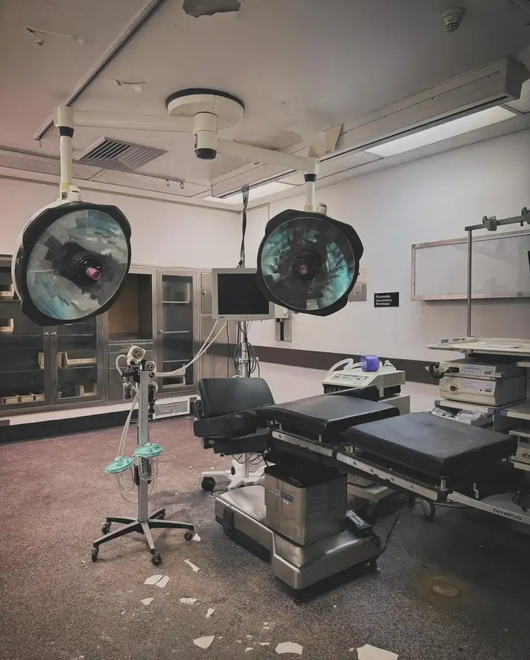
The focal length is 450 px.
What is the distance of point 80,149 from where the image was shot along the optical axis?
12.1 feet

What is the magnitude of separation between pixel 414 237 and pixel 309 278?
2.30m

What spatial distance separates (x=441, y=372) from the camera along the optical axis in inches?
111

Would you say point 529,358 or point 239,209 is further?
point 239,209

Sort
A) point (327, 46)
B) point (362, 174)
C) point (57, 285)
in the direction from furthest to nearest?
1. point (362, 174)
2. point (327, 46)
3. point (57, 285)

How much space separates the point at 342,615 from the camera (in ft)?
6.57

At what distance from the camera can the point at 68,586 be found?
222 centimetres

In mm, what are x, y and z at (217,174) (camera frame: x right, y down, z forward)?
(-451, -1482, 4316)

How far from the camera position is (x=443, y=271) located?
12.0ft

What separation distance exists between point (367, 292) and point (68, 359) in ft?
10.4

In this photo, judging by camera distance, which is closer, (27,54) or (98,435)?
(27,54)

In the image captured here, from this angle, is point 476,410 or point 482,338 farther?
point 482,338

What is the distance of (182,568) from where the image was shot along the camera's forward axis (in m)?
2.38

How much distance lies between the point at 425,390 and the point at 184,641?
2716mm

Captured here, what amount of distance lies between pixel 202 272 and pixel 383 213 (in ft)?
7.88

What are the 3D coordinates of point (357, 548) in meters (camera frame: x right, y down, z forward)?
(0.46, 1.09, 2.26)

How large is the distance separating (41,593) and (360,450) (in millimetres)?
1697

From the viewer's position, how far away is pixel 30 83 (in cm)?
257

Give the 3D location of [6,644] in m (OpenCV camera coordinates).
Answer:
(-1.05, 1.27, 1.84)

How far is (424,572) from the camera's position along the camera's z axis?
92.9 inches

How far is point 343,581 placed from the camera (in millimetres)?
2258

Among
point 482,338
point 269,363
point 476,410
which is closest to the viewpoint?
point 476,410

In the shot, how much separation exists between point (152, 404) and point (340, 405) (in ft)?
3.96
